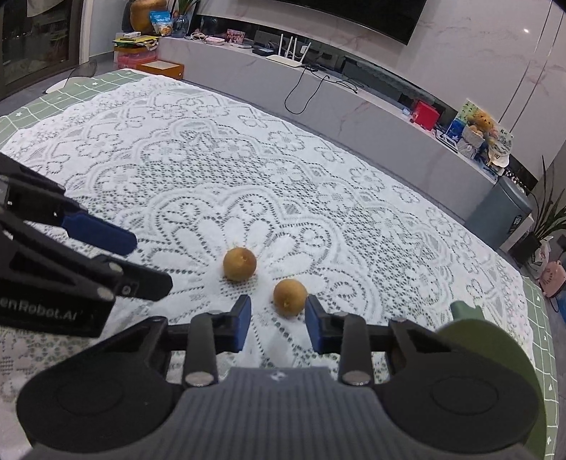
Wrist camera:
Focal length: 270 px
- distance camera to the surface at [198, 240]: 0.230m.
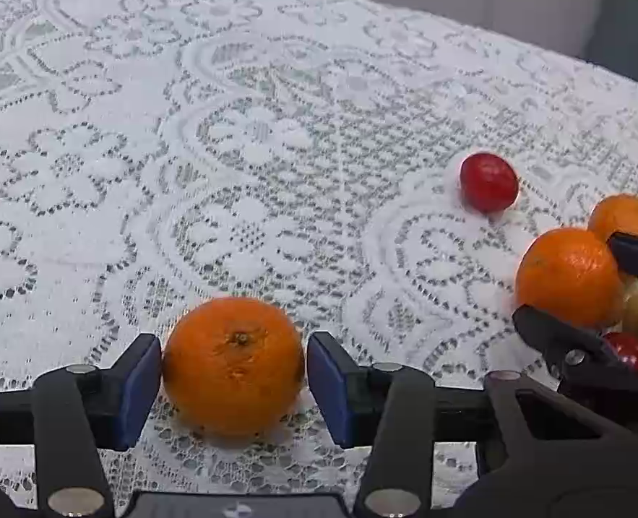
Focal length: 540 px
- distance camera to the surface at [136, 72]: 0.296m.
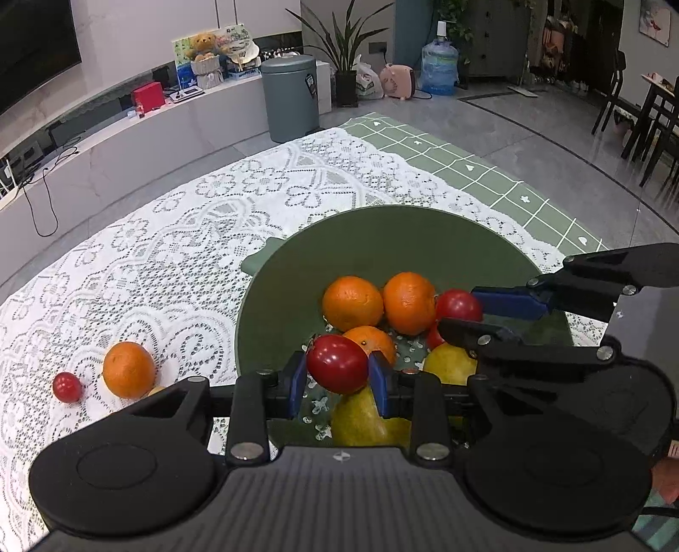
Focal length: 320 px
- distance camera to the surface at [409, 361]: 0.237m.
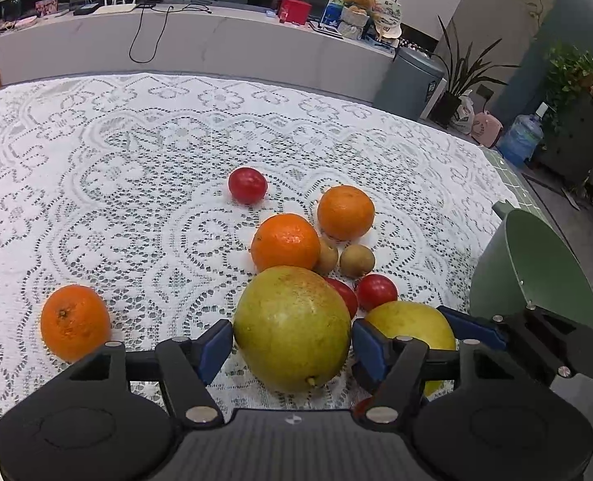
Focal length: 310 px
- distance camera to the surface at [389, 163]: 0.374m.
